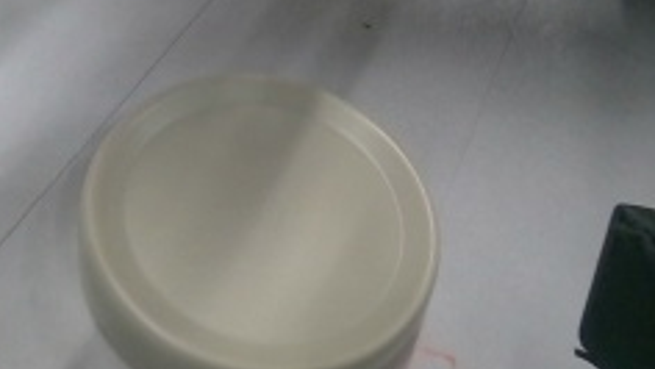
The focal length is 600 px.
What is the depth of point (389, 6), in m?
0.205
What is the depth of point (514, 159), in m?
0.181
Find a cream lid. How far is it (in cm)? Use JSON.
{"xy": [259, 237], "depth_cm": 13.2}
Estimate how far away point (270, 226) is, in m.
0.134
